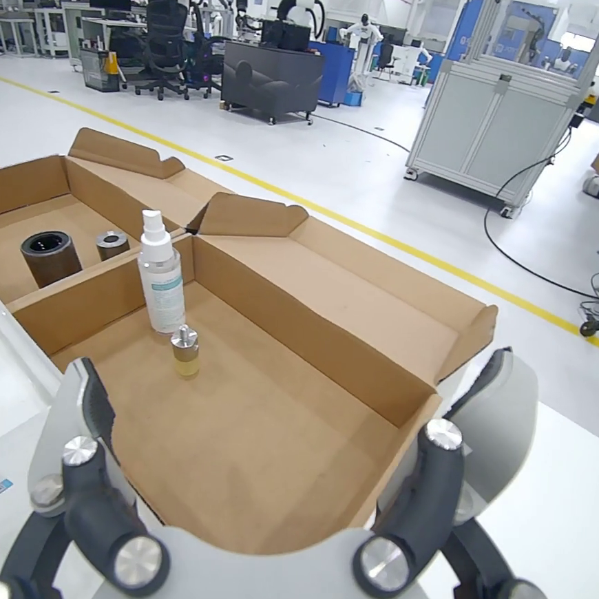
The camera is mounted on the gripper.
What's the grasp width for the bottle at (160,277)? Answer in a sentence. To grasp the bottle at (160,277), the gripper must open about 1.5 inches.
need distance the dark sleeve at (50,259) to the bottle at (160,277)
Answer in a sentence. Measured point to point, the dark sleeve at (50,259) and the bottle at (160,277) are 5.3 inches apart.
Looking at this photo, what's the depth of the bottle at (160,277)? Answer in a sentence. From the lens, the bottle at (160,277) is about 12.4 inches away.
